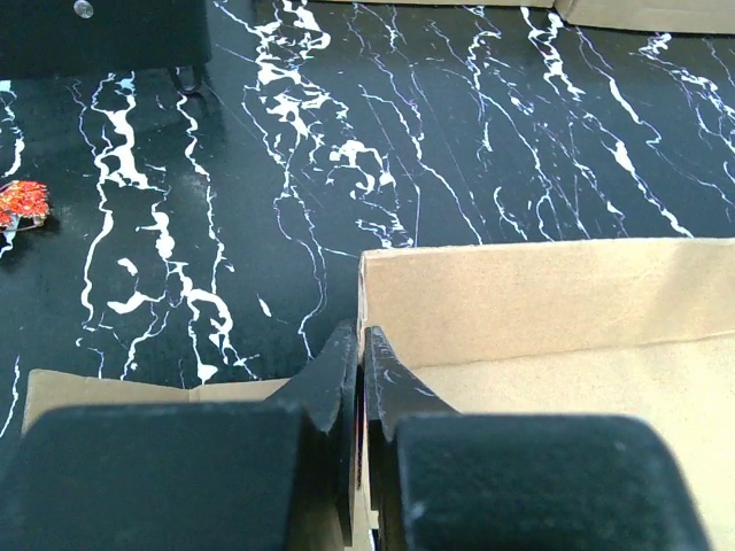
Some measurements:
nearest to cam (pixel column 685, row 251|pixel column 385, row 219) ... pixel column 685, row 251
pixel column 665, row 29 vs pixel column 346, row 195 closest ... pixel column 346, row 195
pixel column 543, row 86 or pixel column 25, row 416 farther away ... pixel column 543, row 86
depth at pixel column 526, row 274 (centimeters) ... 18
pixel column 685, row 251 to pixel column 543, row 86 dist (centimeters) ... 20
